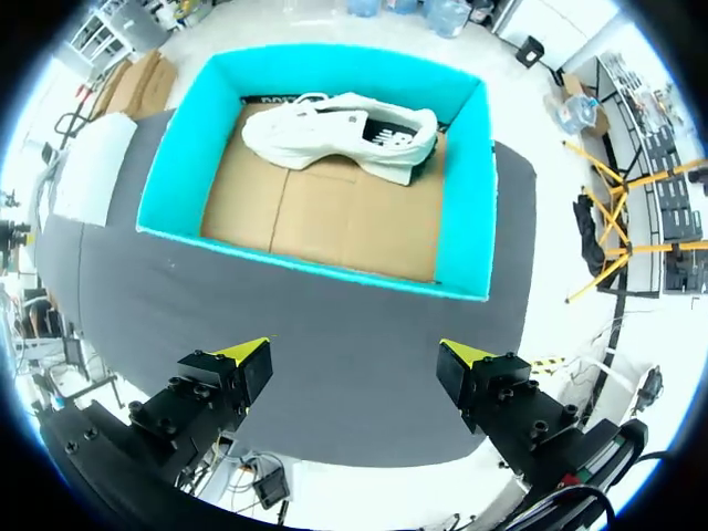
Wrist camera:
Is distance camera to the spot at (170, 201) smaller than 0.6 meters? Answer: Yes.
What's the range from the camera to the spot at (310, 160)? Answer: 0.335 meters.
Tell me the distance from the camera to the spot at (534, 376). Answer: 1.150 meters.
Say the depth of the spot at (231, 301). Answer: 0.346 meters.
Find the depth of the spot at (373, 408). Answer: 0.350 meters.
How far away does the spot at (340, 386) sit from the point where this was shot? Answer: 0.349 meters.
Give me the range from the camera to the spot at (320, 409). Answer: 0.347 meters.
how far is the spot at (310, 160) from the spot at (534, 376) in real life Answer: 1.851 meters.
